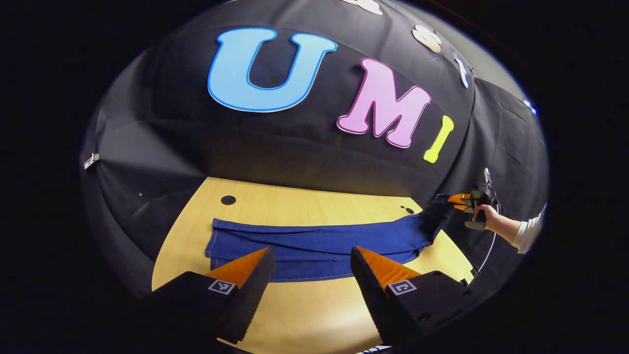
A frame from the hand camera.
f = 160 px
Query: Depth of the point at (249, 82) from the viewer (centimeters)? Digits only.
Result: 29.8
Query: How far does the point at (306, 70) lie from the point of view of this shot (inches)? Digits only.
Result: 12.2
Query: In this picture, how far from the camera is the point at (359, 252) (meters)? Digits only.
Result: 0.132
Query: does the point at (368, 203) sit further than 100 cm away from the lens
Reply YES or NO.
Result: NO
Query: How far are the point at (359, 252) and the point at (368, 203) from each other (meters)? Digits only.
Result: 0.579
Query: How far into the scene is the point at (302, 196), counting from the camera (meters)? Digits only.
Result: 0.600
